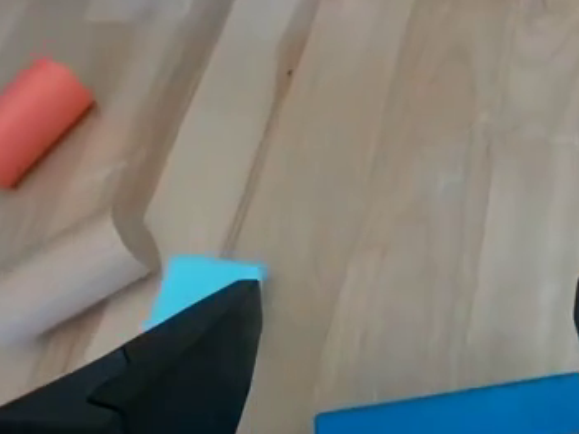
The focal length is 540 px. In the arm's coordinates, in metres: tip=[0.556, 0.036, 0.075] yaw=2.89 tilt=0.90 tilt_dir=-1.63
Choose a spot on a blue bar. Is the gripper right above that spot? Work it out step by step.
Blue bar: at (454, 421)
Spot straight below the gripper: (452, 378)
Offset right in the picture: about 0.001 m
Offset up in the picture: about -0.015 m
Picture right, in the arm's axes = (cos(yaw), sin(yaw)) = (cos(2.89), sin(2.89)) = (-0.969, 0.249)
Picture up, in the arm's axes = (-sin(yaw), cos(yaw)) = (-0.249, -0.969)
Move = offset right * picture right + offset up * picture up = 0.001 * (-0.969, 0.249) + (-0.015) * (-0.249, -0.969) = (0.003, 0.015) m
Target = tip + move = (0.556, 0.036) + (0.003, 0.015) = (0.559, 0.051) m
Distance to move = sqrt(0.003^2 + 0.015^2) = 0.015 m
Lined up (within 0.02 m)? 0.015 < 0.02, so yes
